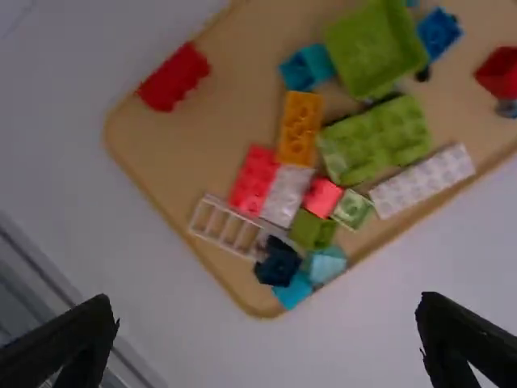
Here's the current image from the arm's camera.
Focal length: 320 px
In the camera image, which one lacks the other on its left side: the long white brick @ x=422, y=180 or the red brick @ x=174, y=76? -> The red brick
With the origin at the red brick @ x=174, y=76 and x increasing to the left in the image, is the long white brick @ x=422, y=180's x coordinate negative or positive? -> Negative
